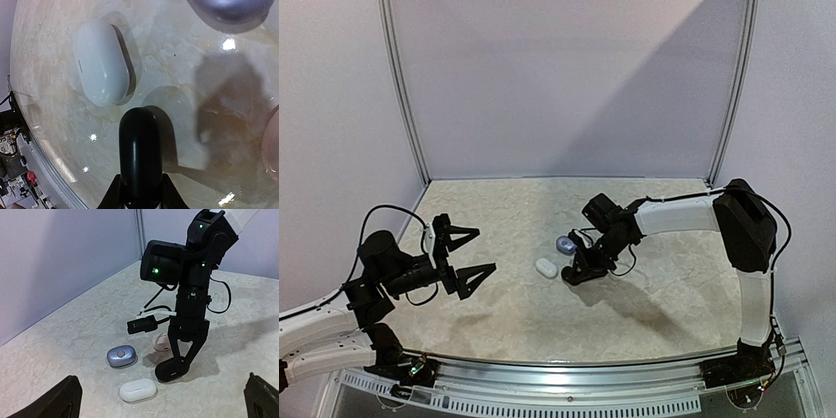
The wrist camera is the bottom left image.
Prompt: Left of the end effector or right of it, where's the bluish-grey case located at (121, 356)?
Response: The side of the gripper that the bluish-grey case located at (121, 356) is on is the left.

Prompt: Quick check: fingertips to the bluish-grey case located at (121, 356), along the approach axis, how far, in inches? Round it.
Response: Measured along the approach axis, the fingertips are short of the bluish-grey case located at (121, 356) by 9 in.

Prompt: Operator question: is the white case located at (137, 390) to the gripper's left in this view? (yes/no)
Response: Yes

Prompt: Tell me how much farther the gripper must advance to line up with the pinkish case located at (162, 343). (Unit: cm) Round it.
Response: The remaining forward travel before the fingers are even with the pinkish case located at (162, 343) is 28 cm.

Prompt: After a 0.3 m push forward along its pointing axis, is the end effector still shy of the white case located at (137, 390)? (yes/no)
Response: No

